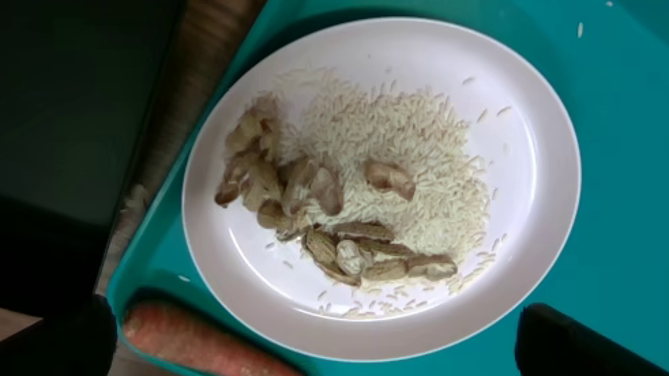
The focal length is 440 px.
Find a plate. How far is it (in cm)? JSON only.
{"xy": [414, 53], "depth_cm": 19.1}
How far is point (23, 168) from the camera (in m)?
0.215
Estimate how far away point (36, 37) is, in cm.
19.0
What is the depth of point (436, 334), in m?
0.247
